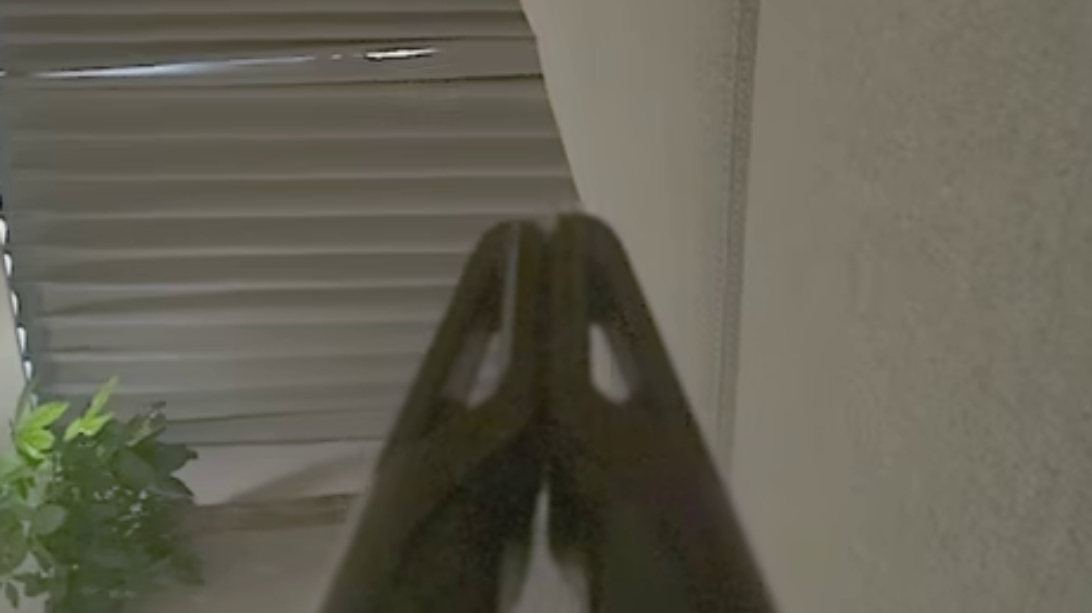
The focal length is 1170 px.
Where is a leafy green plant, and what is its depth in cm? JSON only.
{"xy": [86, 500], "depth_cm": 353.6}
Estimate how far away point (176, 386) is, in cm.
439.4
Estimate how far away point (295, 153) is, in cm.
408.5
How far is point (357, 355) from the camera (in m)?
4.405
